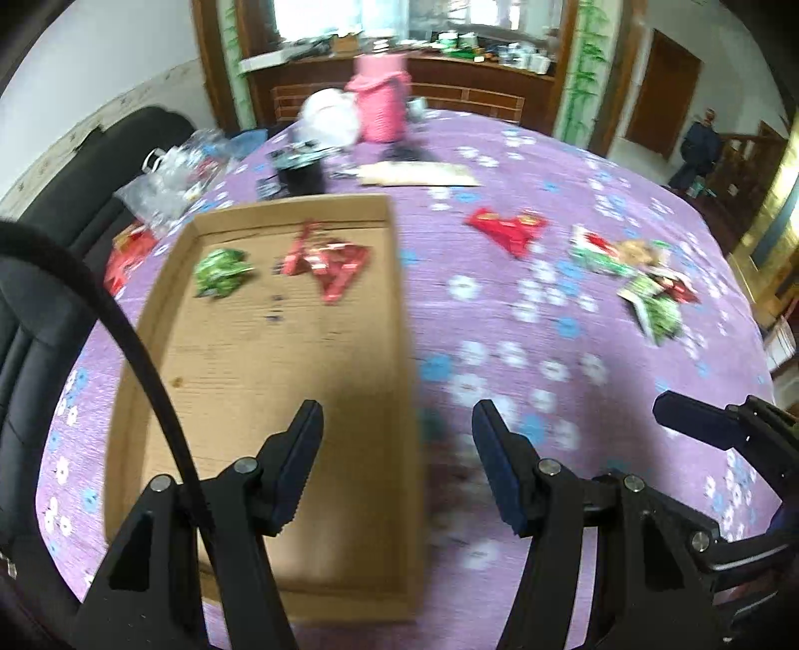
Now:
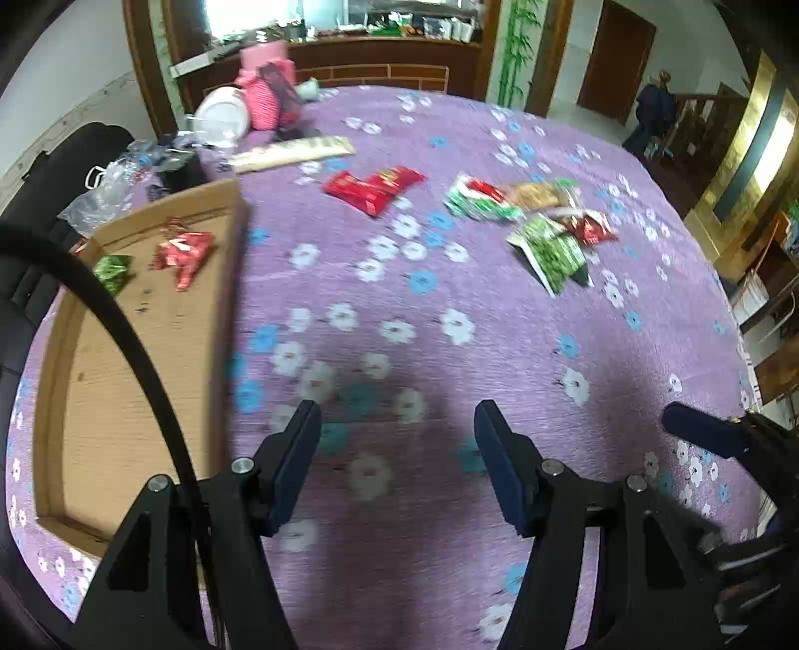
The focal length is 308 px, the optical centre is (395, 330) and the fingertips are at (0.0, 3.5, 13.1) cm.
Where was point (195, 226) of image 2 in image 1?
[340, 234]
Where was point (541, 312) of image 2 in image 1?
[648, 361]
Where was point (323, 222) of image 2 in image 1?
[473, 256]
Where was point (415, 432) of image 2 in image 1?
[571, 458]
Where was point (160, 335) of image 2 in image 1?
[308, 350]
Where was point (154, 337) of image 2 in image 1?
[299, 352]
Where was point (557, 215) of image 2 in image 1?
[653, 274]
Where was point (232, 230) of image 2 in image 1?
[391, 248]
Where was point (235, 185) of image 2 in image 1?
[388, 199]
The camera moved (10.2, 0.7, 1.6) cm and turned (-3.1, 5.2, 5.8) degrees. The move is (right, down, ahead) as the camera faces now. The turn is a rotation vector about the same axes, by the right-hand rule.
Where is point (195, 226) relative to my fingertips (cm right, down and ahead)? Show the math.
Match in image 1: (340, 234)
Lens distortion: too large to triangulate
Estimated depth ≈ 24.5 cm
Right of the camera ≈ -19.8 cm
Down from the camera ≈ -10.3 cm
Offset = (right, down, depth) − fingertips = (-19.8, -10.3, 24.5) − (0.0, 3.5, 13.1) = (-19.8, -13.8, 11.4) cm
Between the fingers? no
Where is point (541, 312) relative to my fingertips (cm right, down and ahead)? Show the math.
Match in image 1: (648, 361)
Lens distortion: too large to triangulate
Estimated depth ≈ 21.9 cm
Right of the camera ≈ 11.2 cm
Down from the camera ≈ -1.3 cm
Offset = (right, down, depth) − fingertips = (11.2, -1.3, 21.9) − (0.0, 3.5, 13.1) = (11.2, -4.8, 8.8) cm
Between the fingers? no
